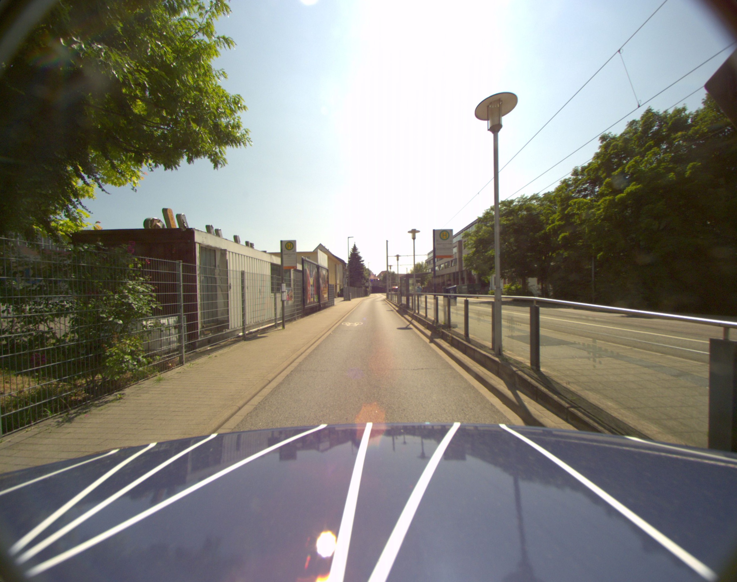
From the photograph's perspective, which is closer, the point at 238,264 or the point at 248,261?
the point at 238,264

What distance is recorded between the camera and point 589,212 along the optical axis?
17.5 metres

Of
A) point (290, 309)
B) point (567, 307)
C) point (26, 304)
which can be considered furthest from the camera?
point (567, 307)

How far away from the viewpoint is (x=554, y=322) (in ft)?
34.9

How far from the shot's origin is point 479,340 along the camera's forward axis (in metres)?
6.59

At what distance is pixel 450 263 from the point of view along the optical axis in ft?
261

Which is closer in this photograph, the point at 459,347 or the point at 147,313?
the point at 147,313

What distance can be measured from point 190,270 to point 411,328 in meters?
8.48

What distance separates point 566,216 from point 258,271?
77.2ft

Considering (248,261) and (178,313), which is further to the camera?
(248,261)

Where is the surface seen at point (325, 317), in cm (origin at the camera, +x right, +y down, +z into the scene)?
(-260, 140, 1532)

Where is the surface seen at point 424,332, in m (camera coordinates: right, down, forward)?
(2.04, 1.44, 9.72)

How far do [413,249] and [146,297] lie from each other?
11471 mm

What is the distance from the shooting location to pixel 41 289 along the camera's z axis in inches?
122

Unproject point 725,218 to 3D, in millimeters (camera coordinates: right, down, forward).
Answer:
(17765, -3762, 12927)

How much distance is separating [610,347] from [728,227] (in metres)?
15.6

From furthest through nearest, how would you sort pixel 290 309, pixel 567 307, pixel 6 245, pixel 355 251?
pixel 355 251 → pixel 567 307 → pixel 290 309 → pixel 6 245

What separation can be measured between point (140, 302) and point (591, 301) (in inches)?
992

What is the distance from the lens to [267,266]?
10.6 meters

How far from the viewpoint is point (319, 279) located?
58.1 feet

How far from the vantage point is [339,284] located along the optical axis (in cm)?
5630

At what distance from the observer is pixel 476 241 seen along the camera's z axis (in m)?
29.5

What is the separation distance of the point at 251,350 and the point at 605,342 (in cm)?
953
